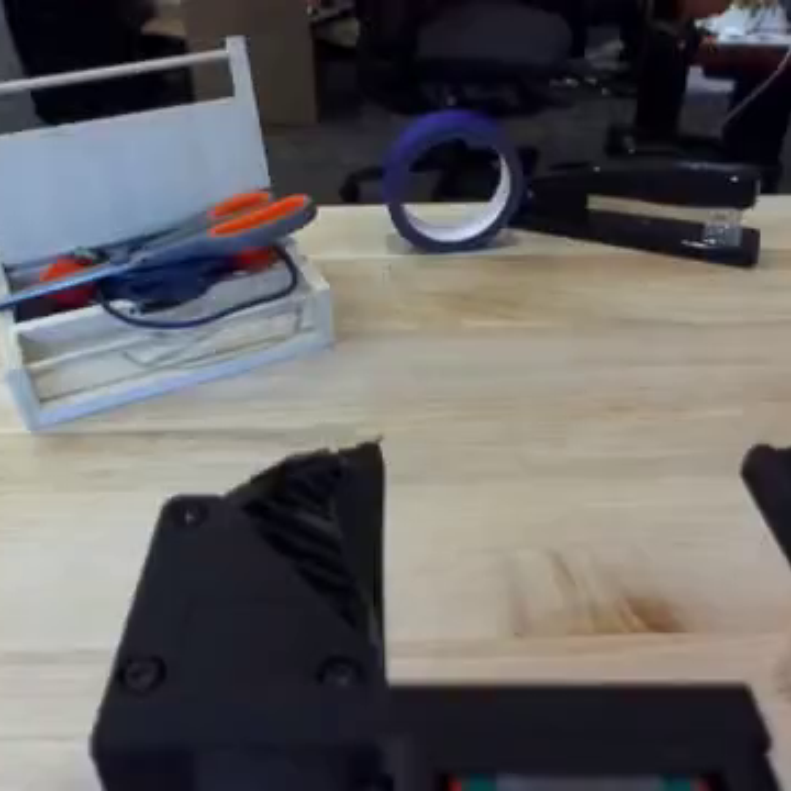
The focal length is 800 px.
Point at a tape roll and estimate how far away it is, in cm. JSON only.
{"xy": [442, 128], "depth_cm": 53.2}
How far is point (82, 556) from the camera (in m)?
0.375
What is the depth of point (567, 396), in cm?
45.7
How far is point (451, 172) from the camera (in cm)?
255.7
